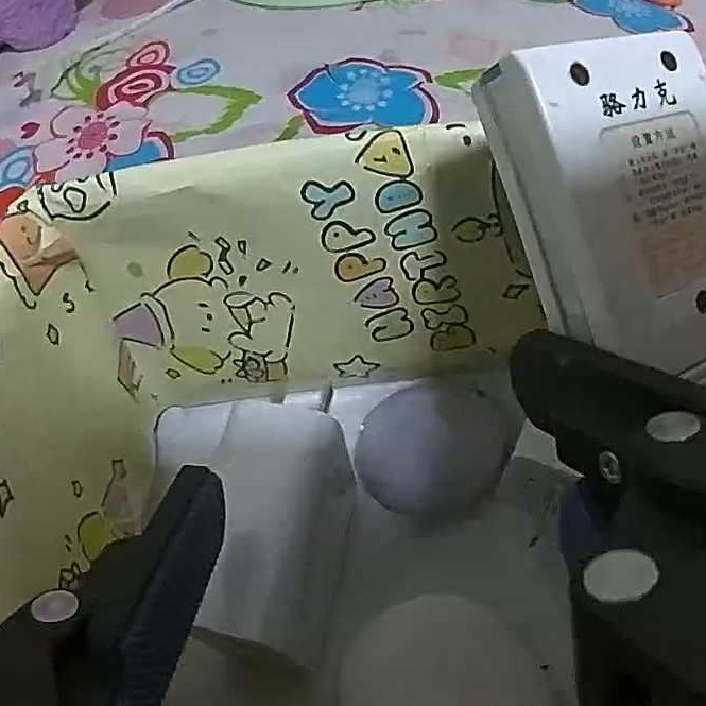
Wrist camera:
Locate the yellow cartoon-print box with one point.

(275,258)

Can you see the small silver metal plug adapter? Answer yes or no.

no

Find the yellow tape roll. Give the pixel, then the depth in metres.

I don't see any yellow tape roll in this image.

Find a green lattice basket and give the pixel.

I don't see any green lattice basket in this image.

